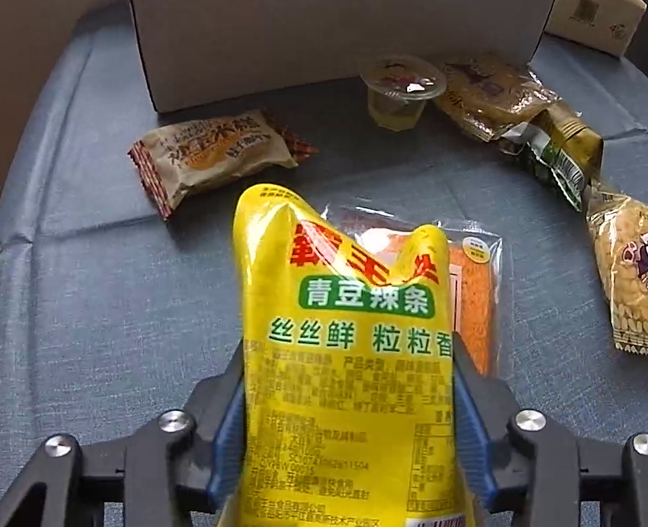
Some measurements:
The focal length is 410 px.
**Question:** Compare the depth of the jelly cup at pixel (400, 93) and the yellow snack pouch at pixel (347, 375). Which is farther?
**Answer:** jelly cup

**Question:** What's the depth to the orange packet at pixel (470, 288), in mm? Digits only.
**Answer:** 149

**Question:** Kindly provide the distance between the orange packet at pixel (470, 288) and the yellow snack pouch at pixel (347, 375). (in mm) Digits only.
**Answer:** 77

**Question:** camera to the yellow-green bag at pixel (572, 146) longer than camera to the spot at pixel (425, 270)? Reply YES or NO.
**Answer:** YES

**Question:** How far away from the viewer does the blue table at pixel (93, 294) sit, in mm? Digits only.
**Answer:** 152

